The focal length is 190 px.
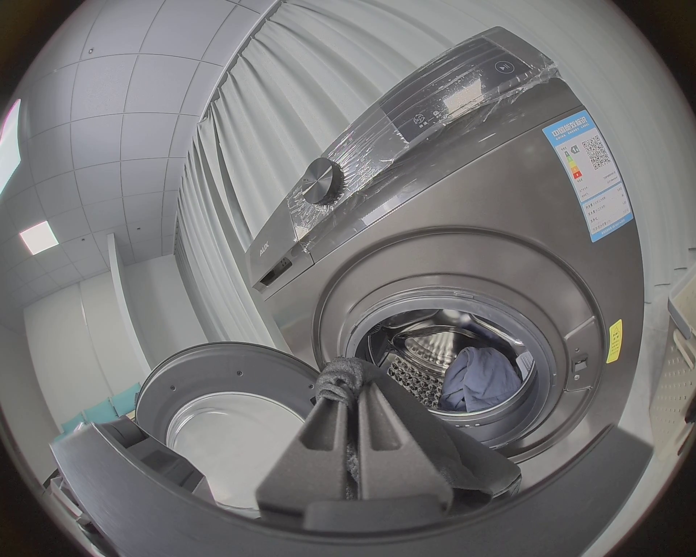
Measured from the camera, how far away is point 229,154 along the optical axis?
1152mm

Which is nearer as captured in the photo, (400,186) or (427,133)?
(427,133)

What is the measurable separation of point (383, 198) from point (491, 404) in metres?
0.445

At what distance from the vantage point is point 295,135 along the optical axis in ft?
2.751

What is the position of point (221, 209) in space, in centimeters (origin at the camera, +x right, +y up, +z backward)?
(-98.3, 53.0, -123.7)

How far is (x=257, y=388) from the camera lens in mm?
275

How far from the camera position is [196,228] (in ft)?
5.010

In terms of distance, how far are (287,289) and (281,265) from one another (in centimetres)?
4.8

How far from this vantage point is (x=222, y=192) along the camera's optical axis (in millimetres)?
1237

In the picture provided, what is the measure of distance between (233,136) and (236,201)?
540mm

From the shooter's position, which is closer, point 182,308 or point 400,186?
point 400,186

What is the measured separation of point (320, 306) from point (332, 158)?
0.724 feet

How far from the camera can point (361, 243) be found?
0.222 meters

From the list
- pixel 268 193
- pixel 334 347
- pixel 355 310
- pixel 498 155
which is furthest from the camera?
pixel 268 193

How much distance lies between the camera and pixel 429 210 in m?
0.169

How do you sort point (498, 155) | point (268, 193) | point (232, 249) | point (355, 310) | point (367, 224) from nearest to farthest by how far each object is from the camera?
point (498, 155) < point (367, 224) < point (355, 310) < point (268, 193) < point (232, 249)

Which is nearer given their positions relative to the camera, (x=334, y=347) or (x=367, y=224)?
(x=367, y=224)

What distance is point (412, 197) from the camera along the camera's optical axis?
0.173 metres

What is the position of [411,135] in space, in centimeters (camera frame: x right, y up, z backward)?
(6.0, 13.6, -14.7)

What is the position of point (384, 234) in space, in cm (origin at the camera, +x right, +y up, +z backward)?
(4.0, 4.8, -20.3)

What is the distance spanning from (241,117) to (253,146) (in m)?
0.352

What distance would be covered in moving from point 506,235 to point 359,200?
15.5 centimetres

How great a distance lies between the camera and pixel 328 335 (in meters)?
0.327
